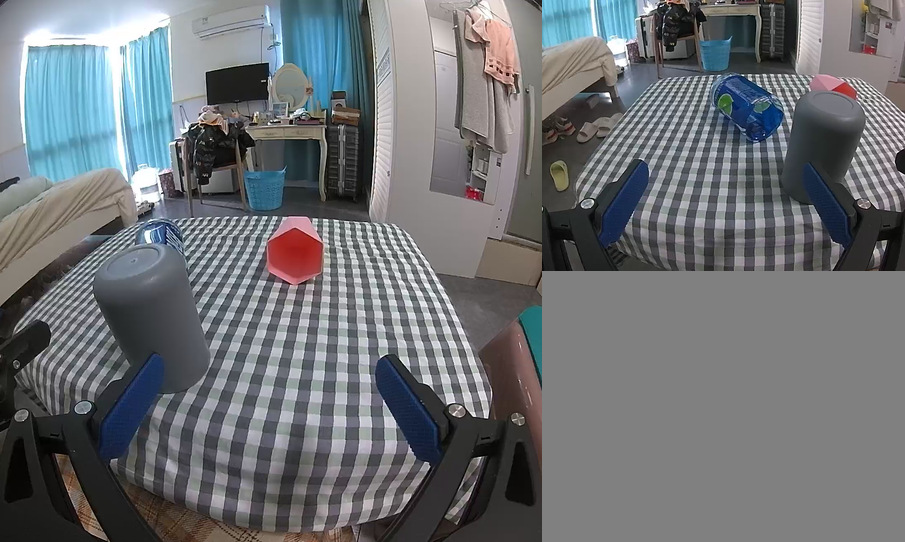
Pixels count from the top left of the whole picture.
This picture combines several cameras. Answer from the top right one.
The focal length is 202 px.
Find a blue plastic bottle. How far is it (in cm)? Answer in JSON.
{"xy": [749, 108], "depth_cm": 24.8}
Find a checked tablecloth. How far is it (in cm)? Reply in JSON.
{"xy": [699, 160], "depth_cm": 24.5}
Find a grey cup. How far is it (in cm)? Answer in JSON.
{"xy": [823, 144], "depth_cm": 14.6}
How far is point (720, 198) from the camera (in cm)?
19.3
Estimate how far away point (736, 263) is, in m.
0.137
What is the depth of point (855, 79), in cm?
46.7
